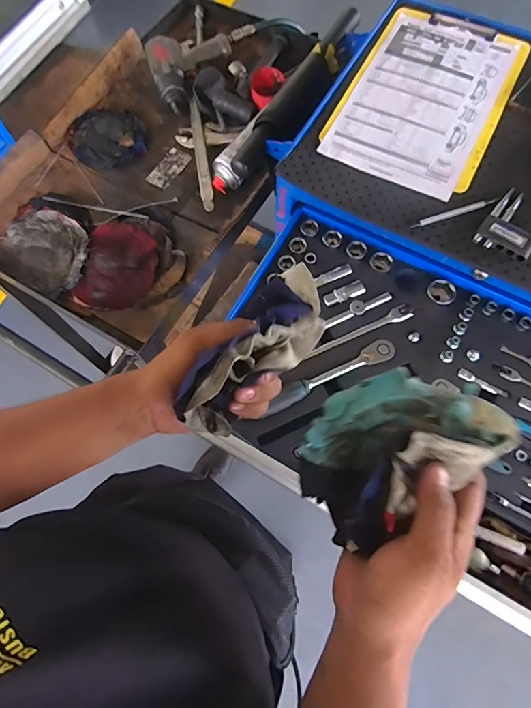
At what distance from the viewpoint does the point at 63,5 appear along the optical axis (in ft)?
6.48

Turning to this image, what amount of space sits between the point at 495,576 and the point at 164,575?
43.3 centimetres

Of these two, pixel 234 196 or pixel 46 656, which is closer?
pixel 46 656

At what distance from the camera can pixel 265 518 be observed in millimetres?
1351

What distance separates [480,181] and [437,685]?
1.43 metres

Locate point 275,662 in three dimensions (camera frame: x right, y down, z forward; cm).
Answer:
(1.1, 35.2, 47.7)

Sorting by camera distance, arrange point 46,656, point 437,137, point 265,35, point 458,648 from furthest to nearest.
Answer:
point 458,648
point 265,35
point 437,137
point 46,656

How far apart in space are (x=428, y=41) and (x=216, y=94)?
0.39m

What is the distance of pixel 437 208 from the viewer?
61.5 centimetres

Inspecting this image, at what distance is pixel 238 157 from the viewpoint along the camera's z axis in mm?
694

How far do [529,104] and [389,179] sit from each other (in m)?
0.27

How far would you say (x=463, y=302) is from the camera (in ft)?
2.12

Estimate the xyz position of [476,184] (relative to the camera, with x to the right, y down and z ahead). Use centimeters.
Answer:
(30.8, -24.8, 62.5)

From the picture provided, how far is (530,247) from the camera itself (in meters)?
0.58

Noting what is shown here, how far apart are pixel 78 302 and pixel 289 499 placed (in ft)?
3.08

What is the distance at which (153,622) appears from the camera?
0.954 ft

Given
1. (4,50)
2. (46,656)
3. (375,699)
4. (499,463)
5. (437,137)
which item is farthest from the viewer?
(4,50)

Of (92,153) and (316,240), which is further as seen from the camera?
(92,153)

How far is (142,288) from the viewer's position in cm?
74.8

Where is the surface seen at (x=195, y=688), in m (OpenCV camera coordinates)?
(-0.048, 0.227, 0.282)

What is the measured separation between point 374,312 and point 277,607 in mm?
422

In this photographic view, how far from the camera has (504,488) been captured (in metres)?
0.56

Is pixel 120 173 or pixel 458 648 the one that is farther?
pixel 458 648
